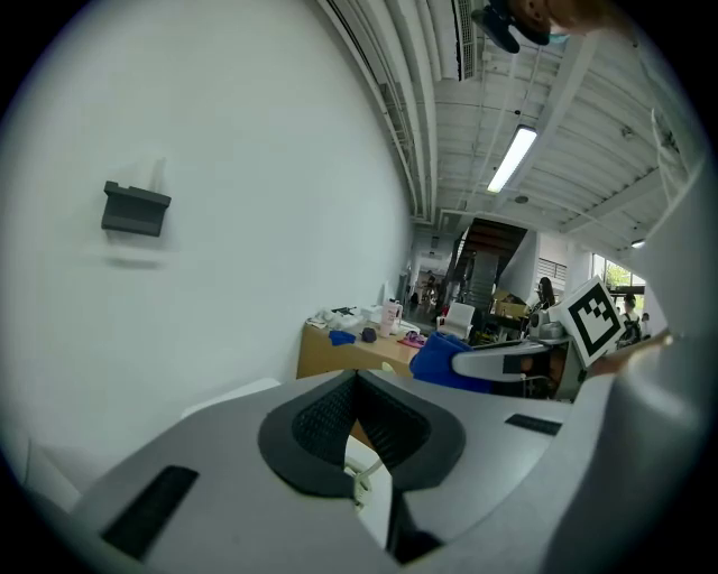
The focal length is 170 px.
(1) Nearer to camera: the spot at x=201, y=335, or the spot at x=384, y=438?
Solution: the spot at x=384, y=438
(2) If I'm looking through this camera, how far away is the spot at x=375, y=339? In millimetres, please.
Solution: 929 millimeters
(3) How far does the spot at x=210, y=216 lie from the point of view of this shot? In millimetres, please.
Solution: 387 millimeters
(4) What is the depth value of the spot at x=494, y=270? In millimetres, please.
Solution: 2500 millimeters
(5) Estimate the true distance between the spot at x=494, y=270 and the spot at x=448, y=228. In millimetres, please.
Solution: 1389 millimeters
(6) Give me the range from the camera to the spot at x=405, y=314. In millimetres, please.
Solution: 3354 millimeters
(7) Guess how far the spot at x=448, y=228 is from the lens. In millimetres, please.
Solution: 3336 millimeters
